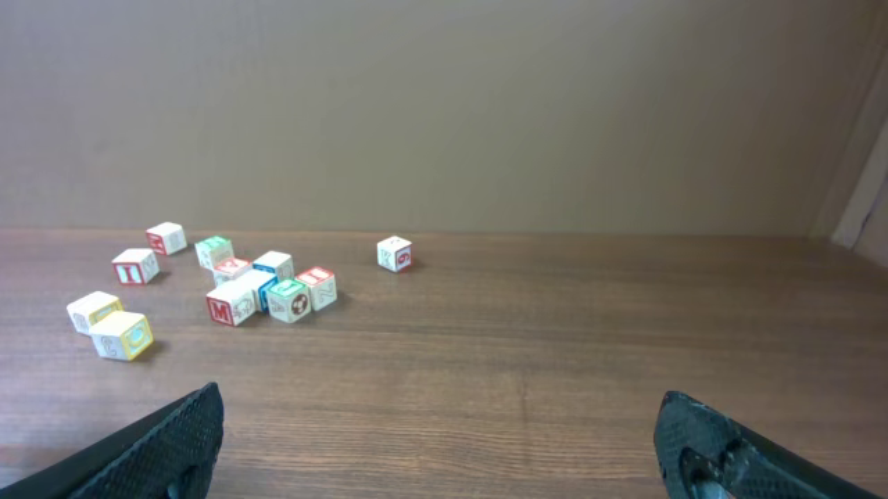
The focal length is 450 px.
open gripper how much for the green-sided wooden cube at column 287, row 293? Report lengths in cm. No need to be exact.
4
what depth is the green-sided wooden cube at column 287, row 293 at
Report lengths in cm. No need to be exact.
43
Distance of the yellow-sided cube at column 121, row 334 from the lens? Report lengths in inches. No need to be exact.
15
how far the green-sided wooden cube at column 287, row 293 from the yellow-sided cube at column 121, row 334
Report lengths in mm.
137
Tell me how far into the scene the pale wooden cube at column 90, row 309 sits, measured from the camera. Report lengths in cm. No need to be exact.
40
